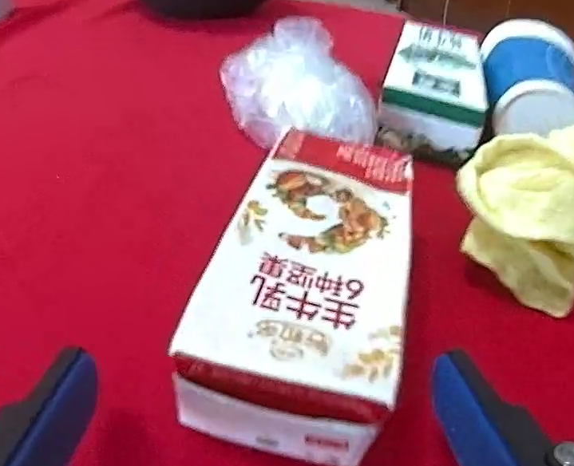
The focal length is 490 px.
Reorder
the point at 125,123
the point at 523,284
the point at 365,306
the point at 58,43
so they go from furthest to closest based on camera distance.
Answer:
the point at 58,43 → the point at 125,123 → the point at 523,284 → the point at 365,306

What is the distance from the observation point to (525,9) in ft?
4.70

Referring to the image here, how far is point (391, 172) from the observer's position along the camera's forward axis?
0.17 meters

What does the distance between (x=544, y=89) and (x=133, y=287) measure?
213 mm

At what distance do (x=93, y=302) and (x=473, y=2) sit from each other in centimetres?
197.0

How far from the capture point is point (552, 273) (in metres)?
0.16

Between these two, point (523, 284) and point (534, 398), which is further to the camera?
point (523, 284)

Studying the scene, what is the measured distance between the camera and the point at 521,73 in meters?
0.23

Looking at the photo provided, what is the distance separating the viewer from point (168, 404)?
12.7 centimetres

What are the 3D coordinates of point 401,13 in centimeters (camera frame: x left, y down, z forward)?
(-57.1, -106.1, 215.9)

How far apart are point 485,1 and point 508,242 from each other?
183.4 cm

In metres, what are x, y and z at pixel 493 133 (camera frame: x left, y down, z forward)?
(-0.111, -0.053, 0.241)

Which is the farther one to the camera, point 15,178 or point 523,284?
point 15,178

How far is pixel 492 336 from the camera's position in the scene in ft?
0.51

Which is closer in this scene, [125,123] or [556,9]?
[125,123]

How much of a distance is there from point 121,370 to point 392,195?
0.10 m

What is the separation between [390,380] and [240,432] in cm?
4.0

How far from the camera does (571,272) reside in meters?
0.16

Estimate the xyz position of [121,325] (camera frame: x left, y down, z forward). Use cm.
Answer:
(5.2, 2.9, 14.5)

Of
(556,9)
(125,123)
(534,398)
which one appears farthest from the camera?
(556,9)

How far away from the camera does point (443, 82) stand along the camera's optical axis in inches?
9.21

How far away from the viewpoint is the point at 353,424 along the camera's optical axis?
0.10 m

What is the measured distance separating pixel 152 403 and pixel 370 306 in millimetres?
65
